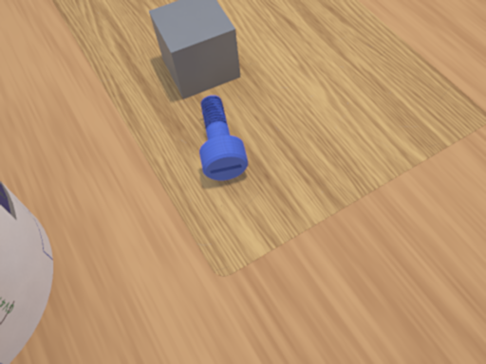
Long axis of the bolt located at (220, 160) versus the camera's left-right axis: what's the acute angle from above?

78 degrees

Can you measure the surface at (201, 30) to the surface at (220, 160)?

0.10 m

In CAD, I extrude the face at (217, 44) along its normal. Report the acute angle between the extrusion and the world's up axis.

90 degrees

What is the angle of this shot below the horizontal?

59 degrees

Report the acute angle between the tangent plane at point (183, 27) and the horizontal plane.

0 degrees

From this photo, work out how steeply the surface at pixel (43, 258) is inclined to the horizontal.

90 degrees

